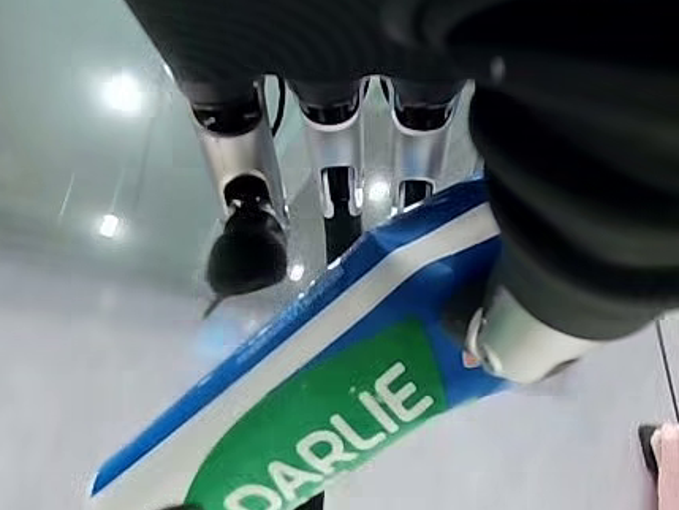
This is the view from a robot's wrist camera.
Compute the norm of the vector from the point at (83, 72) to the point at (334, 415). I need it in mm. About 451 millimetres apart.
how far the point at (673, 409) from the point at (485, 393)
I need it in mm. Roughly 723 millimetres.
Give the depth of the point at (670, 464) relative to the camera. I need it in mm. It's roughly 561 millimetres from the lens.
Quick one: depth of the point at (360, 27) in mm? Depth: 74 millimetres.
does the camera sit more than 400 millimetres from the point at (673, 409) Yes.
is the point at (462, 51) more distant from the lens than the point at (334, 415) No.
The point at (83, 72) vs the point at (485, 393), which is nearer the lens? The point at (485, 393) is nearer.
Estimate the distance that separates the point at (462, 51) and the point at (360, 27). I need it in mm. Roughly 20 millimetres in a straight line.
